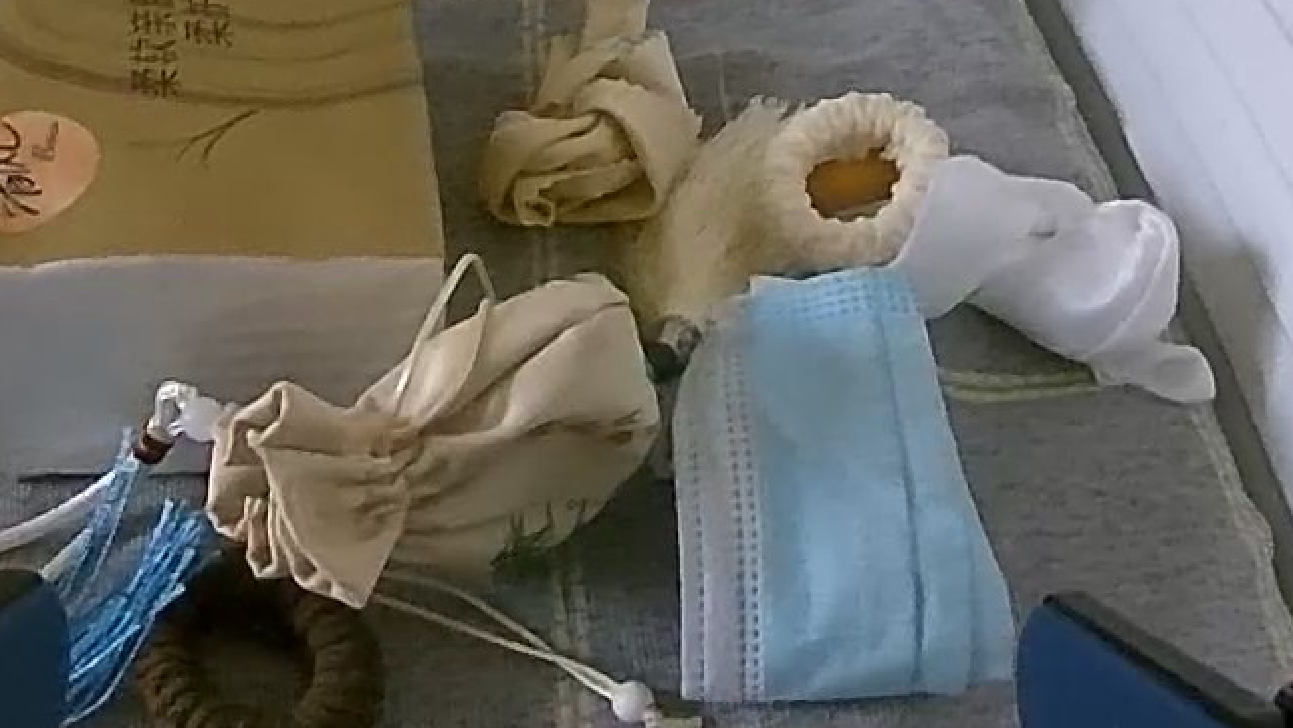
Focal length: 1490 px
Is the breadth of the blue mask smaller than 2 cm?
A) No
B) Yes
A
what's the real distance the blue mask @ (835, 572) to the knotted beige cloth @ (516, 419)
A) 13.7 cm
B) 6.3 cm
B
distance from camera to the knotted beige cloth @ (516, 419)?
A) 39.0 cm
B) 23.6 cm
B
